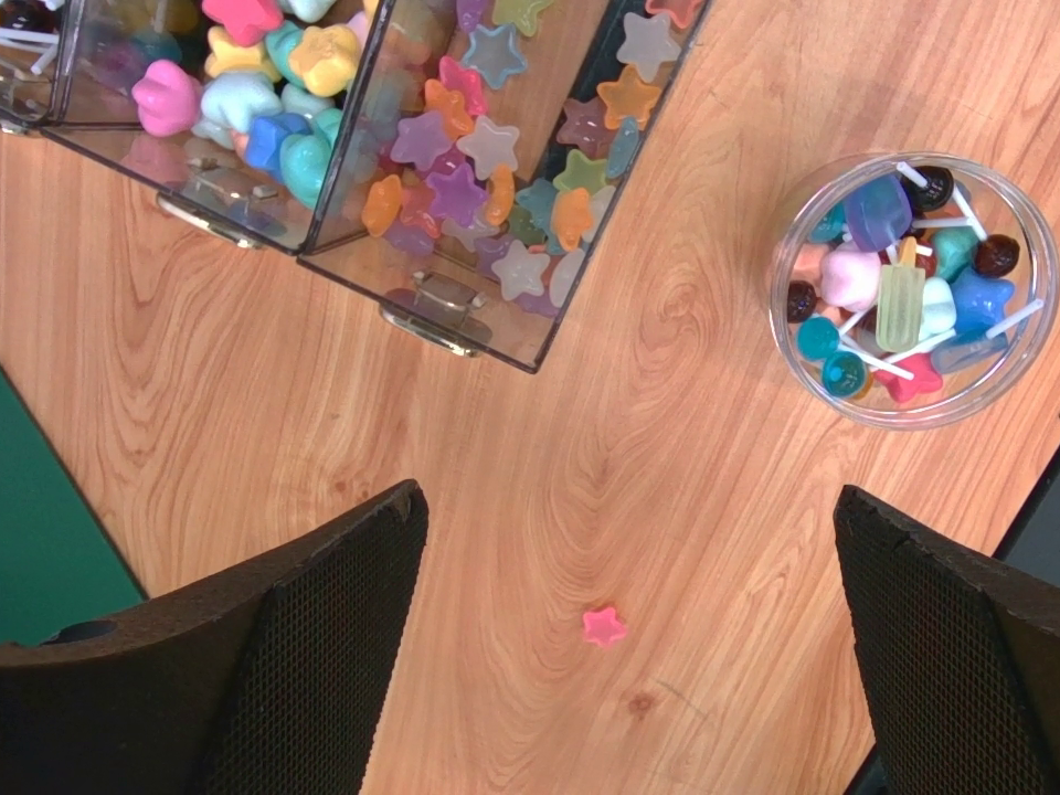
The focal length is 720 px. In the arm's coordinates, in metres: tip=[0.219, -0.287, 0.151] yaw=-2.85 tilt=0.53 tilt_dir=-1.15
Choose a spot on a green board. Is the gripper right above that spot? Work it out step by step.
Green board: pixel (20, 572)
Going straight down, the gripper lands at: (659, 329)
Gap right in the picture ≈ -0.295 m
Gap up in the picture ≈ -0.119 m
Picture right, in the arm's axes = (cos(yaw), sin(yaw)) = (cos(-2.85), sin(-2.85)) = (-0.958, -0.287)
Picture up, in the arm's axes = (-sin(yaw), cos(yaw)) = (0.287, -0.958)
Move = gap right · picture right + gap up · picture up = -0.295 · (-0.958, -0.287) + (-0.119) · (0.287, -0.958) = (0.248, 0.199) m
New position = tip + move = (0.219, -0.287) + (0.248, 0.199) = (0.467, -0.088) m
Distance to move = √(0.248² + 0.199²) = 0.318 m
Lined up (within 0.02 m)? 0.318 ≥ 0.02, so no
